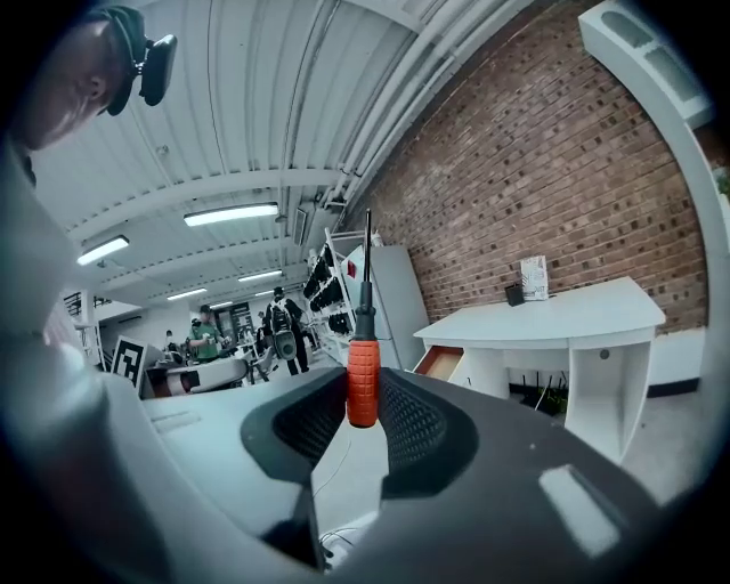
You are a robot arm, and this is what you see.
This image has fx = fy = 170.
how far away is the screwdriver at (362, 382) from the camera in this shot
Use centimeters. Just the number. 10.5
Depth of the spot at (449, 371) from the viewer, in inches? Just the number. 36.7
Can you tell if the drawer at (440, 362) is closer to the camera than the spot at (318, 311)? Yep.
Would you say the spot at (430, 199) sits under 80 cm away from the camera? Nope.
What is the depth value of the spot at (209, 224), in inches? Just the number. 85.1
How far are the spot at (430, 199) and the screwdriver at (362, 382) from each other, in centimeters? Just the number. 167.0
